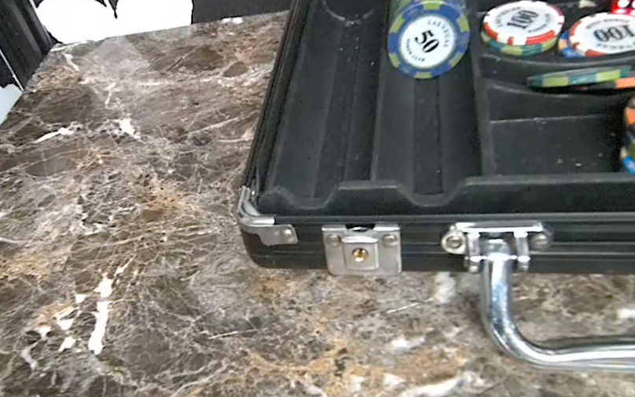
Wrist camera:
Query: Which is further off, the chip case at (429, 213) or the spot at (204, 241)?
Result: The spot at (204, 241) is further away.
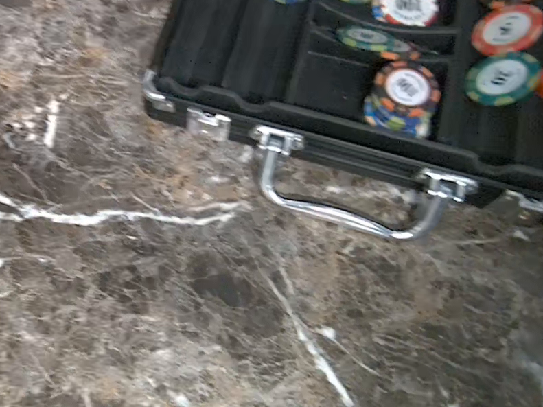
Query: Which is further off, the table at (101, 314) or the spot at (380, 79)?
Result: The spot at (380, 79) is further away.
